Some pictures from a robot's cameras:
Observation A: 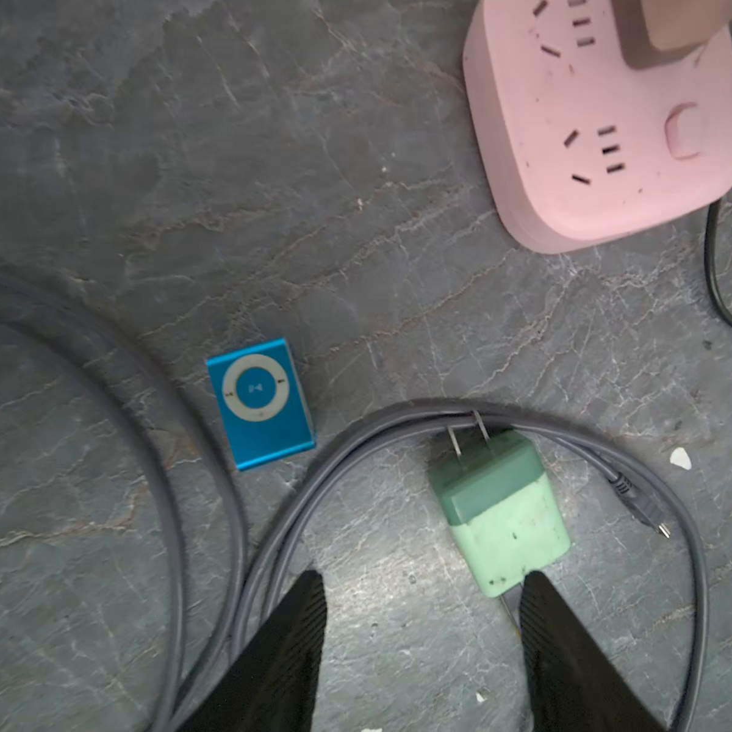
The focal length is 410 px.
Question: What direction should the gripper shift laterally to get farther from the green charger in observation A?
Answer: Left

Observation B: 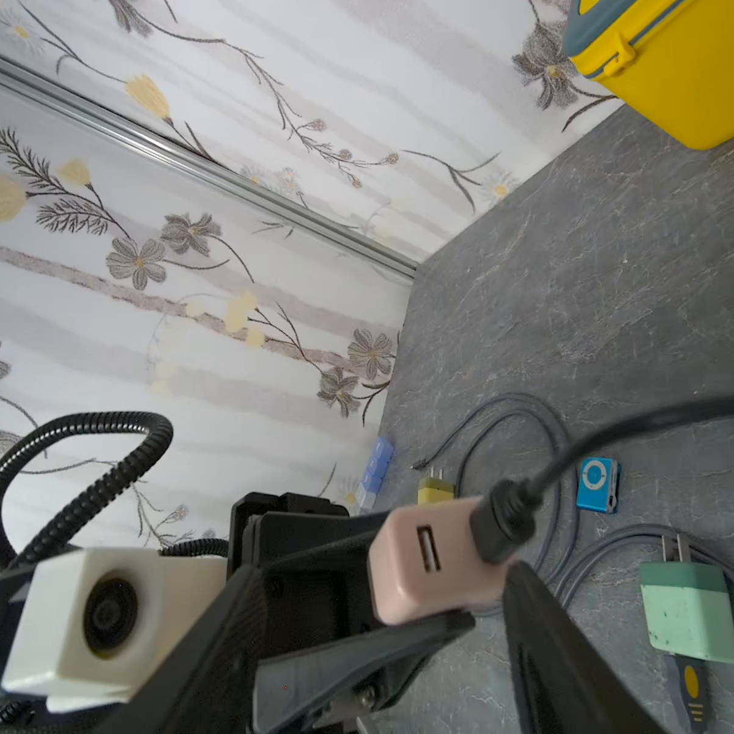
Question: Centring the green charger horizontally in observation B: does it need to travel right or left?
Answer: Left

